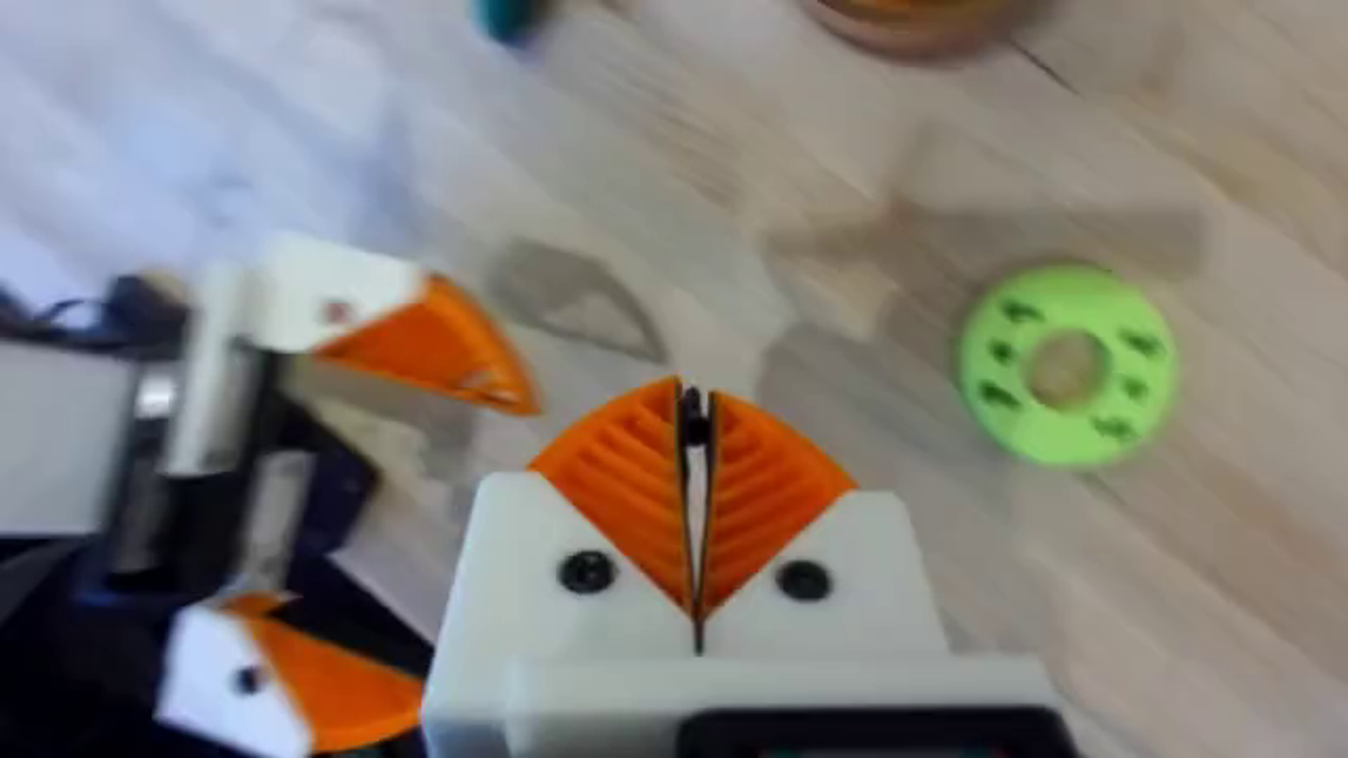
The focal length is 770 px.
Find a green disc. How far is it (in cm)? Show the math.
Location: (1056, 302)
Edges: (1068, 266), (1068, 466)
Apparent size = 466 - 266 = 200 px
Actual size ≈ 9.1 cm
Depth = focal length × actual size / apparent size = 770 × 9.1 / 200 = 35.0 cm
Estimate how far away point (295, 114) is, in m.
0.43
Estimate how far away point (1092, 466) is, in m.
0.37
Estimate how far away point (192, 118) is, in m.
0.44
